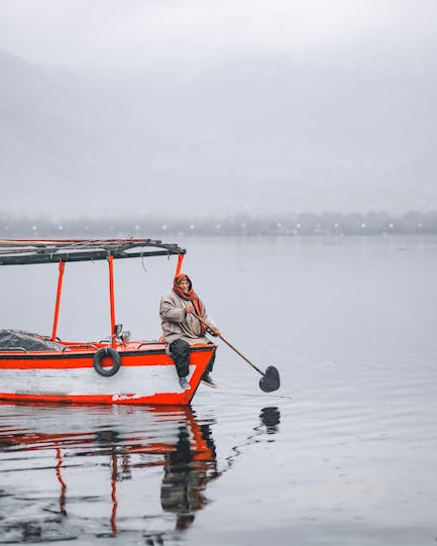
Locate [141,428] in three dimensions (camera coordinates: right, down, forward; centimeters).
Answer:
(-139, 282, 1954)

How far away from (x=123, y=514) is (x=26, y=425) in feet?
22.2

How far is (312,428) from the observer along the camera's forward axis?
790 inches

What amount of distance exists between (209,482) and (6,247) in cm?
1060

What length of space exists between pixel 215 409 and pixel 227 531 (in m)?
9.11

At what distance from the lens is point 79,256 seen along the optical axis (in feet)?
74.1

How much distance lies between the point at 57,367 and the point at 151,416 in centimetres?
255

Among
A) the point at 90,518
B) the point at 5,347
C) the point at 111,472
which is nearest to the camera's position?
the point at 90,518

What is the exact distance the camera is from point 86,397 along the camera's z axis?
2198cm

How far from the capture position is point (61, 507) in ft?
46.0

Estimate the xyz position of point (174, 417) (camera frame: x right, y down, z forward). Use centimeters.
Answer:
(-85, 278, 2070)

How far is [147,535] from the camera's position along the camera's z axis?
1282 cm

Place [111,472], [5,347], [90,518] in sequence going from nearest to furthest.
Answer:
[90,518]
[111,472]
[5,347]

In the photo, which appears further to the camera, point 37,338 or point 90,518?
point 37,338

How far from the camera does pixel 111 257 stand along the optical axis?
21.9m

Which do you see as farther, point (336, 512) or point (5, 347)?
point (5, 347)

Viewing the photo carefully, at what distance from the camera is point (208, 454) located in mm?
17312

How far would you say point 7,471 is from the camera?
16.0 meters

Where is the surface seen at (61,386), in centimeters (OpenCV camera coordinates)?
(-323, 232, 2214)

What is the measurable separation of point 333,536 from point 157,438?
247 inches

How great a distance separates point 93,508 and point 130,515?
2.01ft

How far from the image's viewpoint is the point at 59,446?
1793 cm

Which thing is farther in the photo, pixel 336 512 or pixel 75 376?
pixel 75 376
